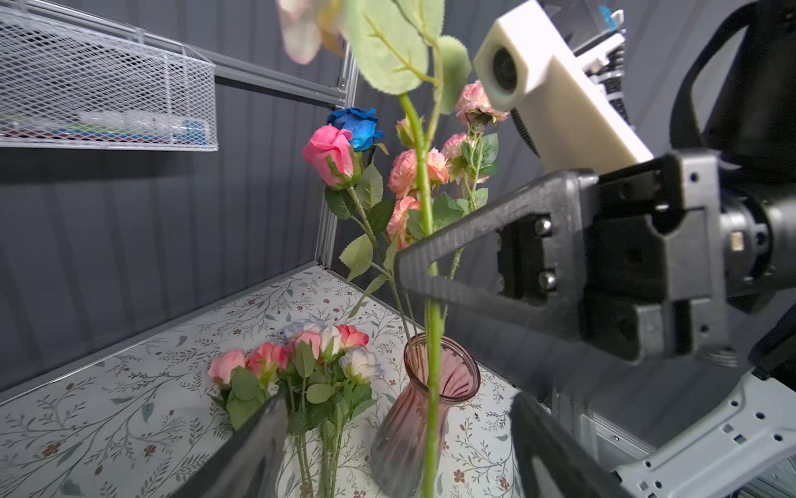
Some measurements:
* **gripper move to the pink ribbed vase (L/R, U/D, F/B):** 4 millimetres to the right; 292 millimetres down; 161 millimetres forward
